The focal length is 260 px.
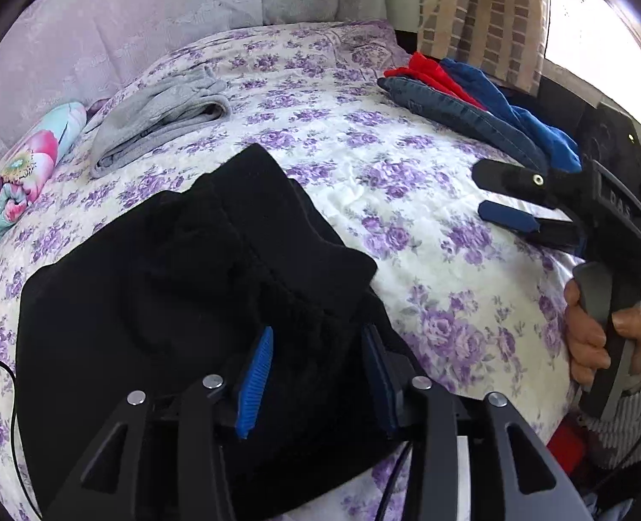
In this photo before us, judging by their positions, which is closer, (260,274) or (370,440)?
(370,440)

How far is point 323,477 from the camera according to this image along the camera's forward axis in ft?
0.278

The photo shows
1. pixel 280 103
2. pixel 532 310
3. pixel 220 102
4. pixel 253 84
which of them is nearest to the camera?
pixel 532 310

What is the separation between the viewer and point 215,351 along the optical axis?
4.41 inches

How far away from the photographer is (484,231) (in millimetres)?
189

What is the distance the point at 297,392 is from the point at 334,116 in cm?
36.1

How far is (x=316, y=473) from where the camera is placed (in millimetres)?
86

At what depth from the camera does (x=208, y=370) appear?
106mm

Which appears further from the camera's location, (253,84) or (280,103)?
(253,84)

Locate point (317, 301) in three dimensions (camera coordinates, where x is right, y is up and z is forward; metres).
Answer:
(-0.001, -0.019, 0.124)

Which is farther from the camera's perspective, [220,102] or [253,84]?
[253,84]

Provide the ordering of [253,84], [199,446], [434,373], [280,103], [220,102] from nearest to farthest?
1. [199,446]
2. [434,373]
3. [220,102]
4. [280,103]
5. [253,84]

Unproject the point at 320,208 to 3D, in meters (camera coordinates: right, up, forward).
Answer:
(0.000, 0.041, 0.203)

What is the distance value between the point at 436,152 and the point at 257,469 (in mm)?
333

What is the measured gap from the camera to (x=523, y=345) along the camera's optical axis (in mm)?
126

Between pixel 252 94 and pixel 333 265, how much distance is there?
47.5cm

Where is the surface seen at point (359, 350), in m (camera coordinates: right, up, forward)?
(0.018, -0.041, 0.115)

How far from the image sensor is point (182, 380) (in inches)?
4.02

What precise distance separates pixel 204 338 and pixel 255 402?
5.3cm

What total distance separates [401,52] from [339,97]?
36.5 cm

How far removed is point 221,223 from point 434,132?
13.01 inches

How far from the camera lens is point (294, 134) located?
11.82 inches

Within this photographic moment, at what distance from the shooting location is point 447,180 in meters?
0.234
